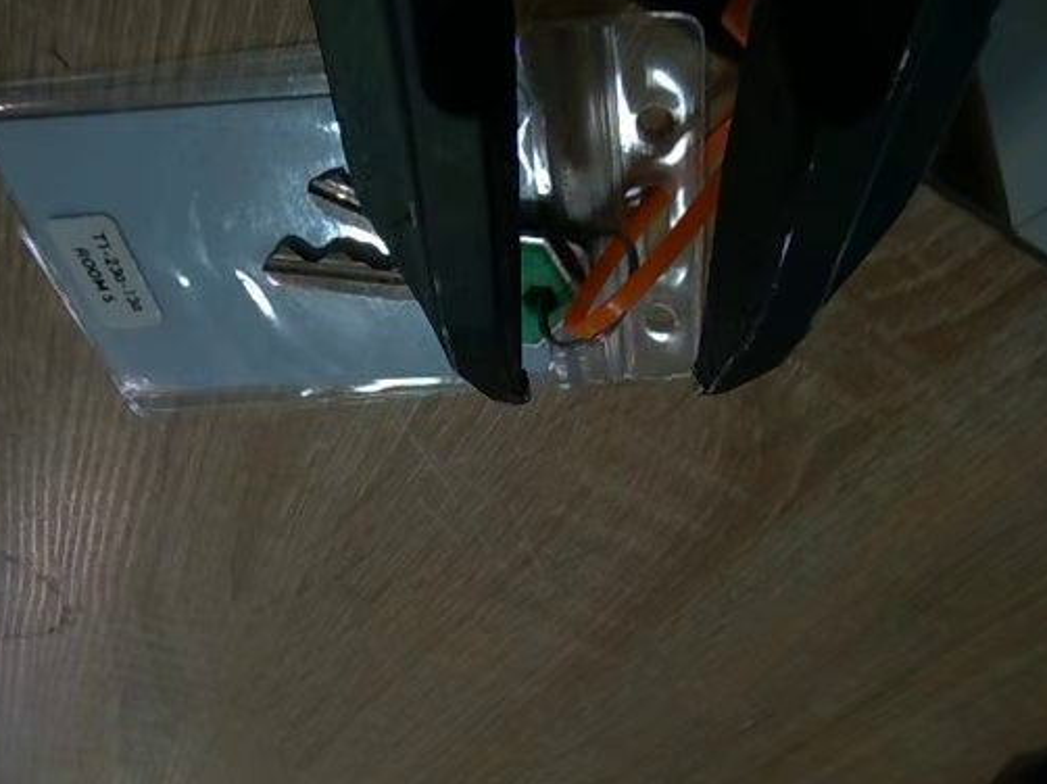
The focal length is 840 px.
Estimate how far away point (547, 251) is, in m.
0.136
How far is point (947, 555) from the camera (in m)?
0.196
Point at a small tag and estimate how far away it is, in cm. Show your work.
Pixel: (101, 263)
Opposite edges: (75, 217), (131, 329)
Span in pixels = sqrt((131 - 75)**2 + (329 - 217)**2) = 125 px
Real span ~ 2.3 cm
Depth = focal length * real span / span in pixels = 840 * 2.3 / 125 = 15.5 cm
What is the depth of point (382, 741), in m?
0.288
